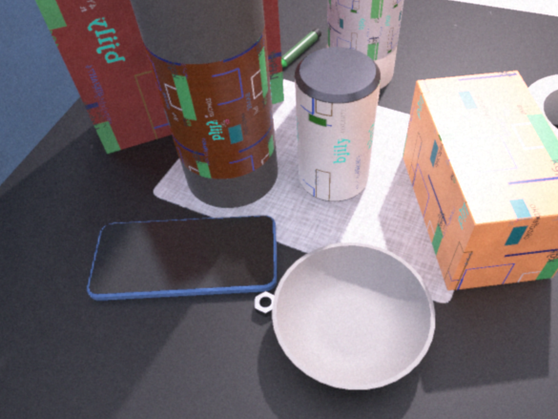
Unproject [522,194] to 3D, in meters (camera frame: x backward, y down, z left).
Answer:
(-0.344, -0.011, -0.168)

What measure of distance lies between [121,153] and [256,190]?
0.155 metres

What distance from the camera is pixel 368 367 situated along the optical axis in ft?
1.180

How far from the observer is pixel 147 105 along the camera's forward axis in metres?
0.496

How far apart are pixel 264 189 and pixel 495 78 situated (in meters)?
0.220

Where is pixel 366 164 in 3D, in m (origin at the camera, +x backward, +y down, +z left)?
(-0.442, -0.039, -0.077)

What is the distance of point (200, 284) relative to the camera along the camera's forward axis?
41.0cm

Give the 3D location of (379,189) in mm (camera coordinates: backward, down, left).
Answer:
(-471, -19, -94)

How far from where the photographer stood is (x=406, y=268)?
0.384 metres

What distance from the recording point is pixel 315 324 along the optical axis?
1.270 ft

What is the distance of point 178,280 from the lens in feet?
1.359

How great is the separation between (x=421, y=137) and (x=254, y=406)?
0.831 feet

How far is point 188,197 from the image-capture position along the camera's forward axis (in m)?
0.479

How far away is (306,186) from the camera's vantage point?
463mm

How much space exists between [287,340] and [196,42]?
8.31 inches

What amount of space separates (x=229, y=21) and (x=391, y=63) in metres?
0.268

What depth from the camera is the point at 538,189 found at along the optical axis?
1.134ft
